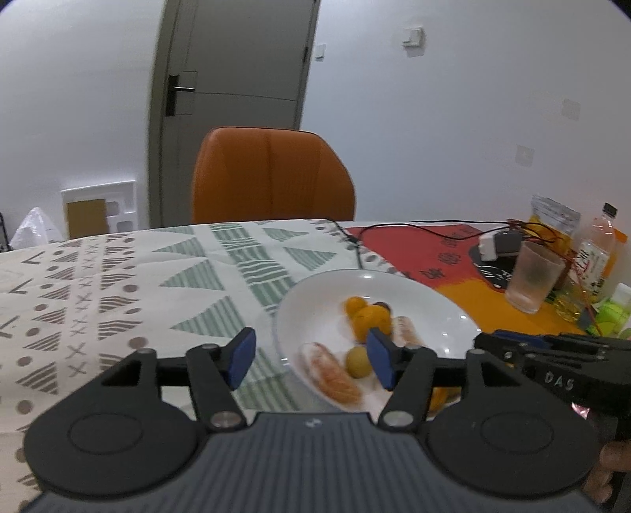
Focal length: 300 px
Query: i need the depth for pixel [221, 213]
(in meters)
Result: Pixel [221, 213] sits about 0.645 meters away.
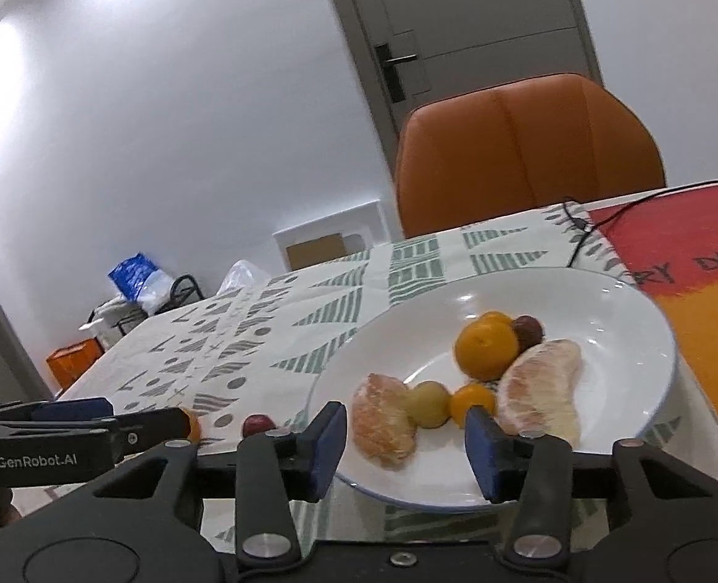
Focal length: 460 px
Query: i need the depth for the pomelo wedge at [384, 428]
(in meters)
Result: The pomelo wedge at [384, 428] sits about 0.236 meters away.
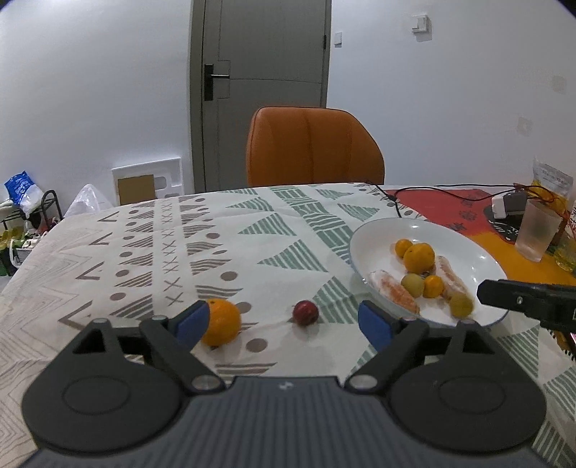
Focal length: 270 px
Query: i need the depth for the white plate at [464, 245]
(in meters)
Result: The white plate at [464, 245] sits about 0.306 meters away.
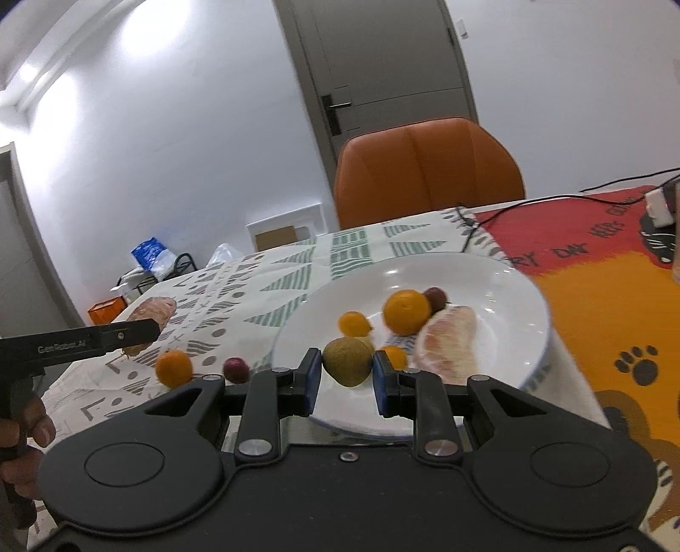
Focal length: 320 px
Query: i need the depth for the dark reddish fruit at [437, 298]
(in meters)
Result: The dark reddish fruit at [437, 298] sits about 0.252 meters away.
